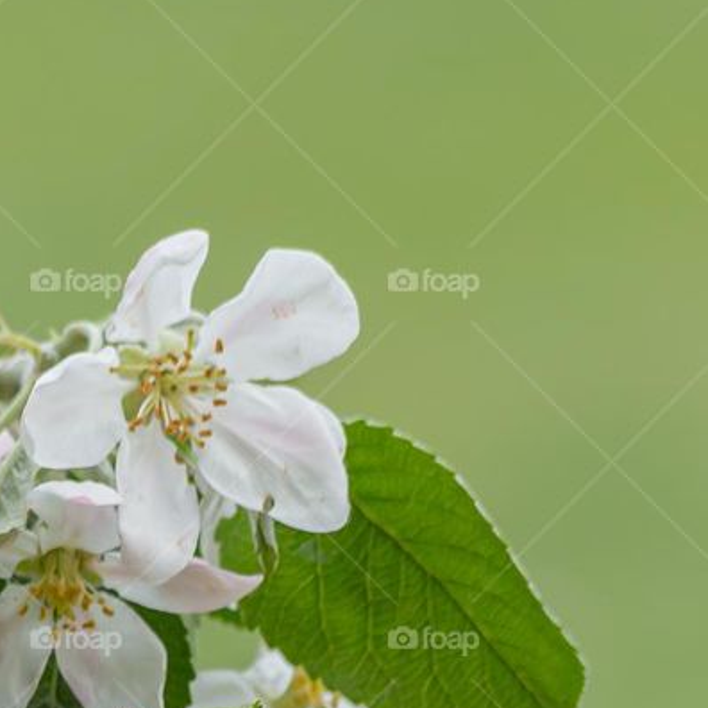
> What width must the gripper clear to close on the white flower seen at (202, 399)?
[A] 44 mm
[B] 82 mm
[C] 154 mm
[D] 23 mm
A
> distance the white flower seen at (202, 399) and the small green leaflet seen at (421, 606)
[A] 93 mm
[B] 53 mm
B
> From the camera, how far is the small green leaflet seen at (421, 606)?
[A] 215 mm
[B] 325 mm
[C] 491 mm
C
